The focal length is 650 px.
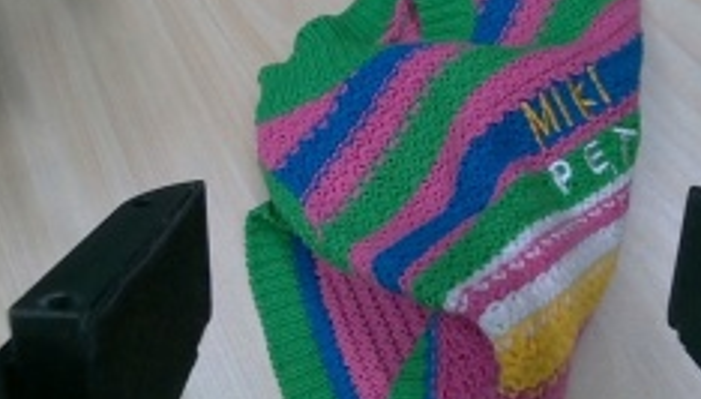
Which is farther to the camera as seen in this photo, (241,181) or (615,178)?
(241,181)

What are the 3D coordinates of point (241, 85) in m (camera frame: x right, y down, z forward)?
(-0.046, -0.048, 0.275)

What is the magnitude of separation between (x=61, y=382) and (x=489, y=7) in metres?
0.215

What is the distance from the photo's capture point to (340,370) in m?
0.222

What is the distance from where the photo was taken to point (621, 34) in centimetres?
21.3

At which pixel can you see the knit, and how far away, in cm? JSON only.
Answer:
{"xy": [447, 217], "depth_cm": 18.6}

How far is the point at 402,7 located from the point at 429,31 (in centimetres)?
1.7

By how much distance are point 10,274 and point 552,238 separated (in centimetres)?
21.7

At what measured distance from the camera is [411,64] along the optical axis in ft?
0.691

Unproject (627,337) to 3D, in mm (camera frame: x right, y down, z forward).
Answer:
(88, 44, 205)

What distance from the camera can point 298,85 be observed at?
231 millimetres

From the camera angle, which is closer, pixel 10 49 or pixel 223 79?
pixel 223 79

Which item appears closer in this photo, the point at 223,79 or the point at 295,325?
the point at 295,325

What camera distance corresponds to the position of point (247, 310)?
0.240 meters

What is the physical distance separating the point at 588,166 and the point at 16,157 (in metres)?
0.239

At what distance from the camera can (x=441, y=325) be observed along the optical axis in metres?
0.199

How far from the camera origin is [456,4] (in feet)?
0.816

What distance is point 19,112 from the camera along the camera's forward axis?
0.299 metres
